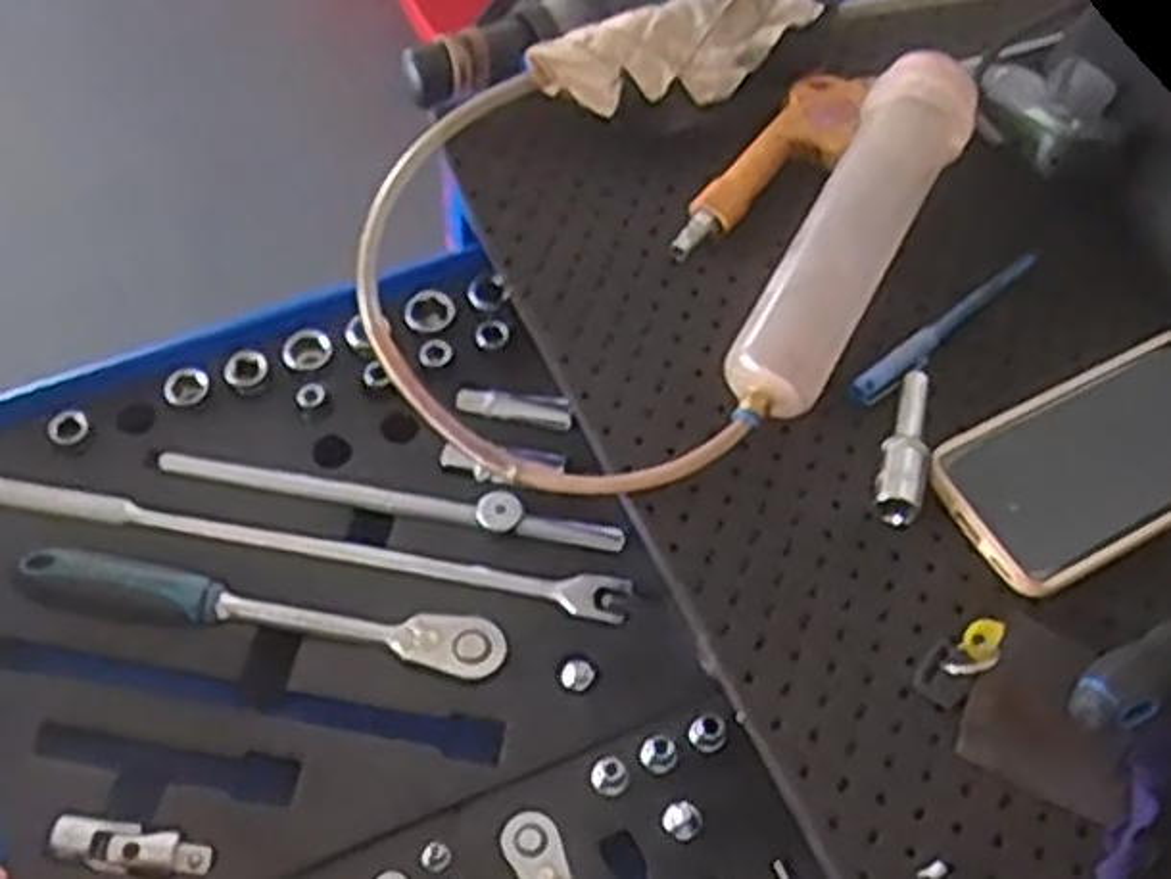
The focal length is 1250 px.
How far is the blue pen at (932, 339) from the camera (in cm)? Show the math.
Opposite edges: (853, 399), (1037, 258)
True size parallel to the image plane ≈ 11.7 cm
Apparent size = √((1037 - 853)² + (399 - 258)²) = 232 px
Depth = focal length × true size / apparent size = 1250 × 11.7 / 232 = 63.0 cm
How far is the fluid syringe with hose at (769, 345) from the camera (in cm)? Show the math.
Opposite edges: (354, 266), (892, 263)
True size parallel to the image plane ≈ 27.6 cm
Apparent size = √((892 - 354)² + (266 - 263)²) = 538 px
Depth = focal length × true size / apparent size = 1250 × 27.6 / 538 = 64.1 cm
